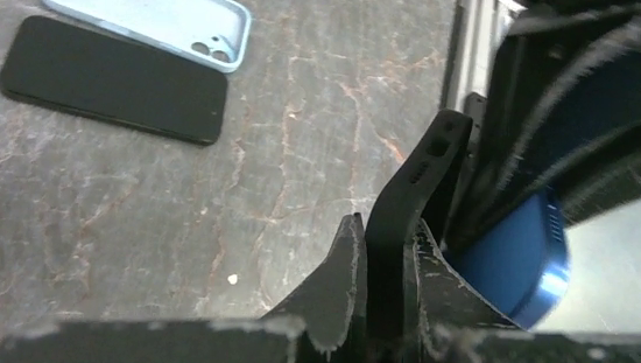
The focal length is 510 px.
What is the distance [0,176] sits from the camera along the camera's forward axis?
0.348m

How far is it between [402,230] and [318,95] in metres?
0.385

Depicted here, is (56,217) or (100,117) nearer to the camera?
(56,217)

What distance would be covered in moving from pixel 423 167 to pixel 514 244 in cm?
3.5

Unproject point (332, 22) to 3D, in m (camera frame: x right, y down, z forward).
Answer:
(0.014, -0.169, 0.535)

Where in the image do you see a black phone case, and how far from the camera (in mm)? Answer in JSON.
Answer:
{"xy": [422, 176], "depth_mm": 127}

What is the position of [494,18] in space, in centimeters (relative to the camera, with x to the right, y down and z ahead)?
(24.9, -23.4, 68.4)

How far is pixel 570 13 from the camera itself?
115 millimetres

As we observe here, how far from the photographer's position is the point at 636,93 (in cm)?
9.2

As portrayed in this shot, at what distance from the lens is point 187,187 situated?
39.8 cm

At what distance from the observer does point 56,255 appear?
1.131 feet

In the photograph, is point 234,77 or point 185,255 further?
point 234,77

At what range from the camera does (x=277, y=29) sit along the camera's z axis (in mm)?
497

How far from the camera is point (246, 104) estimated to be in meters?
0.449

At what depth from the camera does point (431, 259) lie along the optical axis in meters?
0.104

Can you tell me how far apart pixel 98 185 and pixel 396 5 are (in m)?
0.395

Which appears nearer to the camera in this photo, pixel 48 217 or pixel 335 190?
pixel 48 217

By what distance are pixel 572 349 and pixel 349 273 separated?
67 millimetres
